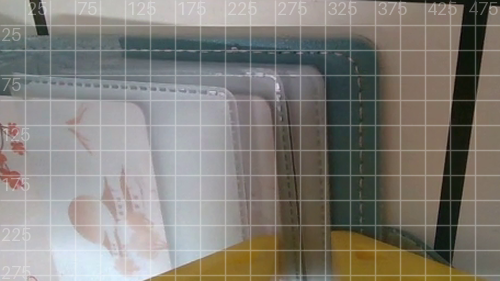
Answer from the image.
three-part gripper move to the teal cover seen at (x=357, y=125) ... right 1.0 cm, up 3.1 cm, forward 0.4 cm
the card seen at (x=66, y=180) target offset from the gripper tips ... left 5.4 cm, up 1.2 cm, forward 1.0 cm
